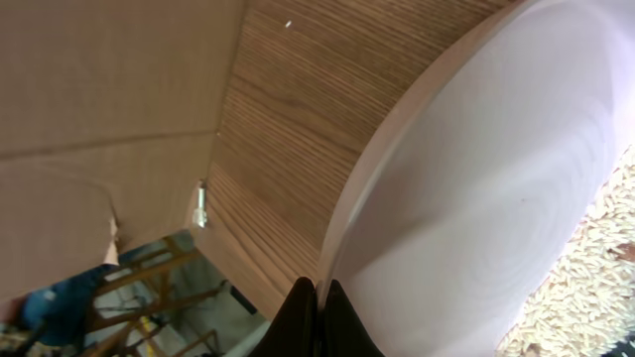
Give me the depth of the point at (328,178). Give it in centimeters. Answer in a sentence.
From the viewpoint of this photo, the point at (328,178) is 30 centimeters away.
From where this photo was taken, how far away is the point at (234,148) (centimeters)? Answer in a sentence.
From where the picture was taken, the point at (234,148) is about 36 centimeters away.
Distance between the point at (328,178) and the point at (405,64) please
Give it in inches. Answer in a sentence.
The 3D distance between the point at (328,178) and the point at (405,64) comes to 5 inches.
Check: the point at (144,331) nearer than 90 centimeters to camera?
No
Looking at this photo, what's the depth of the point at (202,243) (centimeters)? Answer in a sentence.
The point at (202,243) is at a depth of 44 centimeters.
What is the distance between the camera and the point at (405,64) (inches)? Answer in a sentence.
The point at (405,64) appears at a camera distance of 9 inches.
